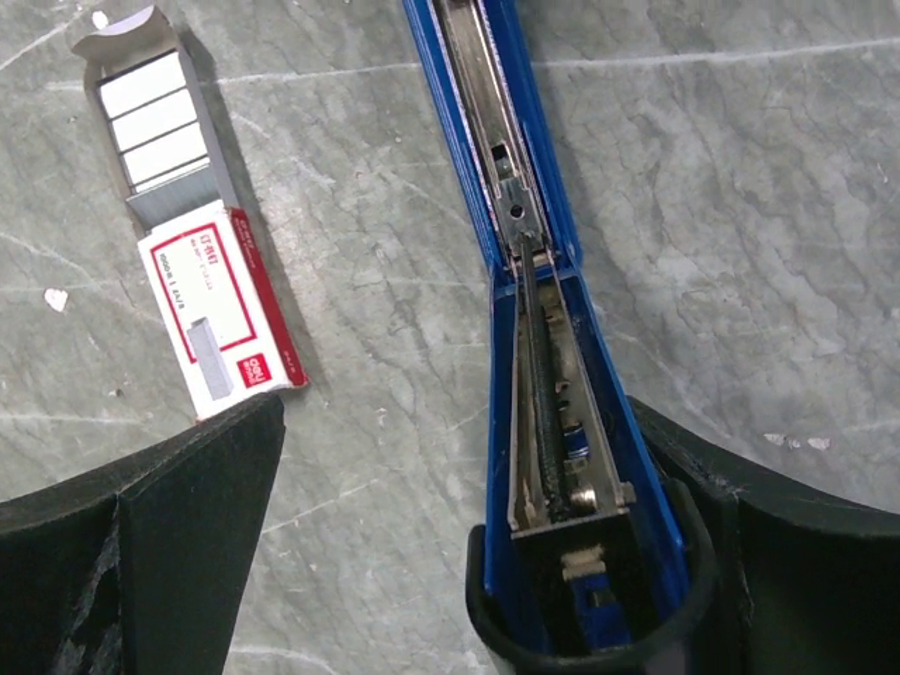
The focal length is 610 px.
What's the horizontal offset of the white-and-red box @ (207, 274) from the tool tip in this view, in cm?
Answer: About 8 centimetres left, I think.
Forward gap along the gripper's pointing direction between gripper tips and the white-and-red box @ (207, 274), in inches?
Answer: Roughly 3 inches.
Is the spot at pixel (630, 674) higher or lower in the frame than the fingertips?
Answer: The spot at pixel (630, 674) is lower in the frame.
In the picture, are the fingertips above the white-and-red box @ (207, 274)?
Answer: No.
